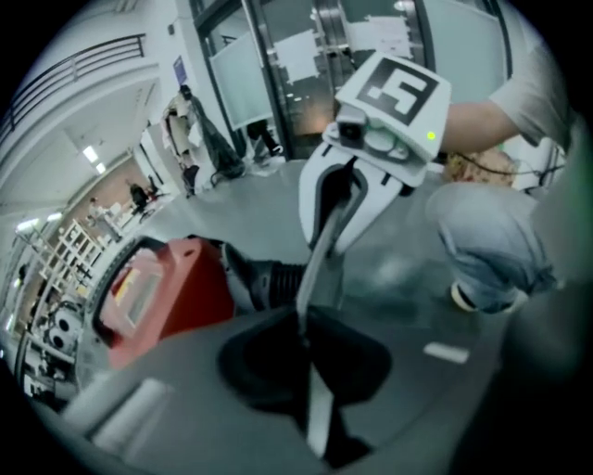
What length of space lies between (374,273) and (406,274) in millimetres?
126

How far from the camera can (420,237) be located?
52.3 centimetres

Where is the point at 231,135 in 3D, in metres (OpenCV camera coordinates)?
(-1.031, -1.577, 1.768)

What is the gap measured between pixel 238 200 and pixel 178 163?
1.97m

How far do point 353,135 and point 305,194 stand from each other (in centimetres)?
7.6

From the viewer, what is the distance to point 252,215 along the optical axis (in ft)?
3.10

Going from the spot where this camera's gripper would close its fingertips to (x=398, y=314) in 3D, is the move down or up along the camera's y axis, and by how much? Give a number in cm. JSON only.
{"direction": "down", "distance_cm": 19.9}

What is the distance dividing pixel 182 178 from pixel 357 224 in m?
2.37

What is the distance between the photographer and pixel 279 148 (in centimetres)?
157.0

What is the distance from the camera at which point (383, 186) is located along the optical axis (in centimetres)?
11.6

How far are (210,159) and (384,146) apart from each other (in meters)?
2.04

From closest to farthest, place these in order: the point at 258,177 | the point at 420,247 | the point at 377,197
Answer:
the point at 377,197 < the point at 420,247 < the point at 258,177

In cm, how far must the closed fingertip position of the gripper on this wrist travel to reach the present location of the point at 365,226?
8.7

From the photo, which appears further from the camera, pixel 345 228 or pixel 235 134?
pixel 235 134

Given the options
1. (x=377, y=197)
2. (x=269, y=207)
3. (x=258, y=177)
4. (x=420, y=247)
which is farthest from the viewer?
(x=258, y=177)

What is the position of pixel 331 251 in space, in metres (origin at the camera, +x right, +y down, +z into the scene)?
(0.034, 0.015, 0.139)

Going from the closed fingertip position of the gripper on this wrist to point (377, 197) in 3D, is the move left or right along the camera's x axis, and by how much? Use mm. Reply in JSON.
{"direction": "right", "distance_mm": 68}

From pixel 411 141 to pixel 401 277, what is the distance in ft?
1.69

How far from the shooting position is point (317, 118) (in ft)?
3.91

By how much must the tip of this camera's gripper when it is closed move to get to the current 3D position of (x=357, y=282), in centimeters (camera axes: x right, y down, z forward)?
(20.9, 11.2, 36.2)

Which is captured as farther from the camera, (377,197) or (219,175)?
(219,175)

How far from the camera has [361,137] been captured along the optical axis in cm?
10.6

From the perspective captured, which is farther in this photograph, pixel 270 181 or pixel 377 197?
pixel 270 181

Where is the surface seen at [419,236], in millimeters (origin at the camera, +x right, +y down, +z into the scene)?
(569, -5, 531)

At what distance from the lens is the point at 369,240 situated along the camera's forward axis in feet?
1.91

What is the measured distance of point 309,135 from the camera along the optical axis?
53.72 inches

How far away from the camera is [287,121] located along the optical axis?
1.33m
